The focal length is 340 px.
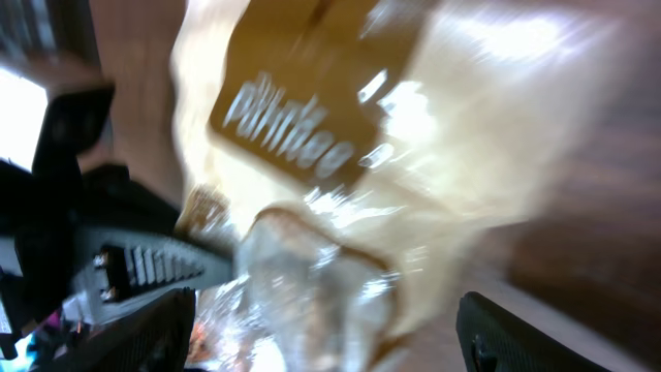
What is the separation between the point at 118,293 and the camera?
6.83 inches

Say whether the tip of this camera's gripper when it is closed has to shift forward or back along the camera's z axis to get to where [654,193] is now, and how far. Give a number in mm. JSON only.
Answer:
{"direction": "back", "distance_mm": 22}

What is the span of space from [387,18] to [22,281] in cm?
20.1

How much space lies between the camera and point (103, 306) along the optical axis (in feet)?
0.560

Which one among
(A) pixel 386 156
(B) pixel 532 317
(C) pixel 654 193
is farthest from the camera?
(A) pixel 386 156

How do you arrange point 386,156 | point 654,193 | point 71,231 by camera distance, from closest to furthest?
1. point 654,193
2. point 386,156
3. point 71,231

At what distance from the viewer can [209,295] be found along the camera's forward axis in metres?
0.180

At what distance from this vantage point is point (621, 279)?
80 mm

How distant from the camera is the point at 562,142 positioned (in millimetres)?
83

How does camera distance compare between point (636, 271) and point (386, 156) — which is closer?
point (636, 271)

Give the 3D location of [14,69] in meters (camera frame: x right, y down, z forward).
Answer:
(-0.125, -0.046, 0.133)

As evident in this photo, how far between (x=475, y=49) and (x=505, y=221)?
5.0 cm

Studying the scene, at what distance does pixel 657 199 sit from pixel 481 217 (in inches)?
1.55

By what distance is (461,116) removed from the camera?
0.331 feet

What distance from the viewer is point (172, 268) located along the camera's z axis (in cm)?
17.0

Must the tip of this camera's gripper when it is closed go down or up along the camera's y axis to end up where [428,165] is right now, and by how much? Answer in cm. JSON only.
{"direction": "up", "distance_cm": 4.1}

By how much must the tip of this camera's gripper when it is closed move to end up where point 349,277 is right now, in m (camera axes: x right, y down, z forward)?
(0.010, 0.006, 0.051)

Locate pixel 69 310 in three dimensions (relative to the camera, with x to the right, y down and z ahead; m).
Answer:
(-0.135, 0.066, 0.174)

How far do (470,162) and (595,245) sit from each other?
1.46 inches

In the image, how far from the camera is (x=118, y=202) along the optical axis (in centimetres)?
17.8

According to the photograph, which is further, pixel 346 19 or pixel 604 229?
pixel 346 19

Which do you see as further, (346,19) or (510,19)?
(346,19)

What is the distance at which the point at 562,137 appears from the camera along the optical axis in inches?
3.27

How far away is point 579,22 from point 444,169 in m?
0.050

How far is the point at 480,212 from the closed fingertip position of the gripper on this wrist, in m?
0.055

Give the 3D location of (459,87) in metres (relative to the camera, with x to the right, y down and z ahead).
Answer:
(0.039, -0.029, 0.099)
